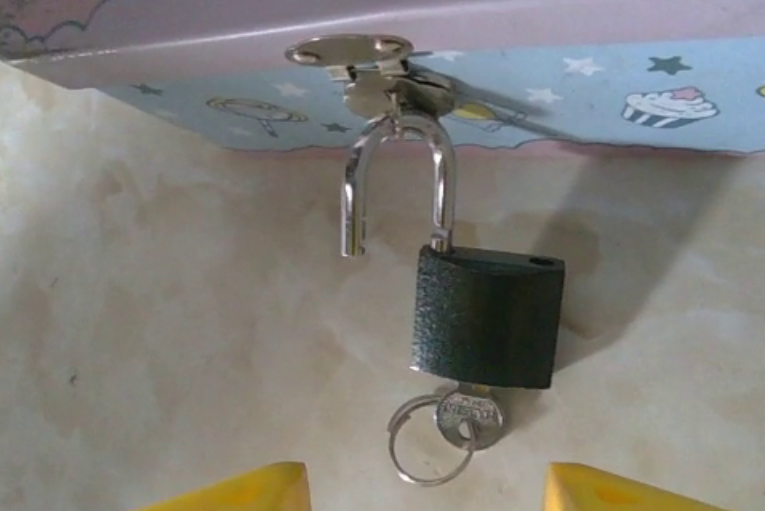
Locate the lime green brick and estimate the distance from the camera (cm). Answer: This photo doesn't show any lime green brick.
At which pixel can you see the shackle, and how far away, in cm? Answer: x=389, y=170, 17 cm
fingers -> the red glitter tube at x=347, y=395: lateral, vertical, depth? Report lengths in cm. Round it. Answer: I can't answer that: there isn't a red glitter tube in the photo.
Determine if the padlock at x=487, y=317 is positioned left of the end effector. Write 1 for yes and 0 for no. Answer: 0
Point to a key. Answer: x=468, y=415
